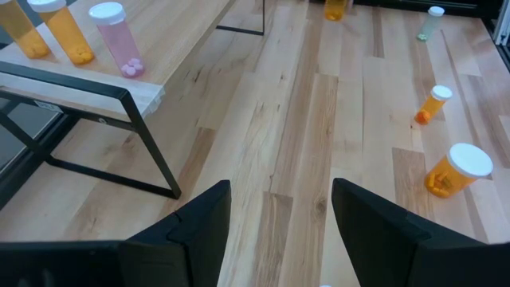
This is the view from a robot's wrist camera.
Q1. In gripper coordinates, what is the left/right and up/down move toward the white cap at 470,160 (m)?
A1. The sideways and vertical offset from the gripper's axis to the white cap at 470,160 is 0.236 metres right and 0.061 metres down.

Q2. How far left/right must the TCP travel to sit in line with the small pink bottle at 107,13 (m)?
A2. The left/right displacement of the small pink bottle at 107,13 relative to the tool tip is 0.132 metres left.

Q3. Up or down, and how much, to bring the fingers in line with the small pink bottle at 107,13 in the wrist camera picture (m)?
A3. Aligning the fingers with the small pink bottle at 107,13, as seen in the wrist camera, takes a vertical move of 0.086 metres up.

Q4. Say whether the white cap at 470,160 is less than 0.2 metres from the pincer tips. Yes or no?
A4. no

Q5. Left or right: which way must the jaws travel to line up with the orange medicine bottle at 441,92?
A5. Measured against the claw, the orange medicine bottle at 441,92 lies right.

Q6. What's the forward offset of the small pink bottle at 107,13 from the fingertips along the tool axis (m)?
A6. Projected onto the approach axis, the distance from the fingertips to the small pink bottle at 107,13 comes to 0.134 metres.

